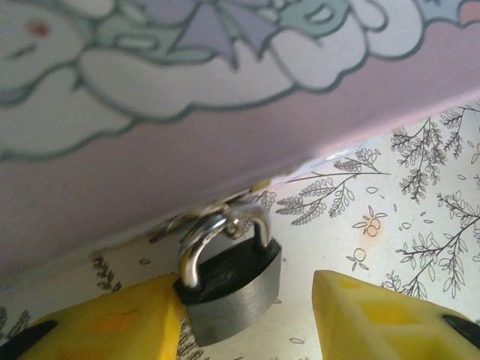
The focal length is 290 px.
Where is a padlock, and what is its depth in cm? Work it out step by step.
Location: (226, 292)
Edge pixels: (177, 293), (280, 250)
Size in pixels = √((280 - 177)² + (293 - 250)²) = 112 px
Real size ≈ 3.4 cm
Distance = focal length × real size / size in pixels = 290 × 3.4 / 112 = 8.8 cm
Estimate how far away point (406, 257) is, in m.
0.131
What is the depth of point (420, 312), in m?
0.064
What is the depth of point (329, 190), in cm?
12.7
